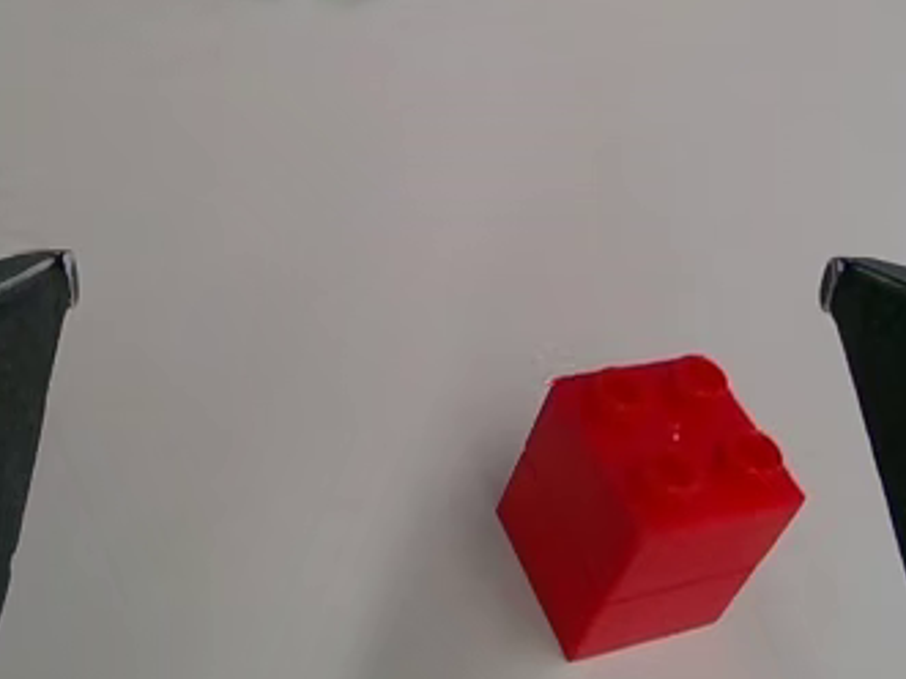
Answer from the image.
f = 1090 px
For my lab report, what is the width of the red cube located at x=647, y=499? Just about 5cm.
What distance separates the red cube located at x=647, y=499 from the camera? I'd estimate 16cm.
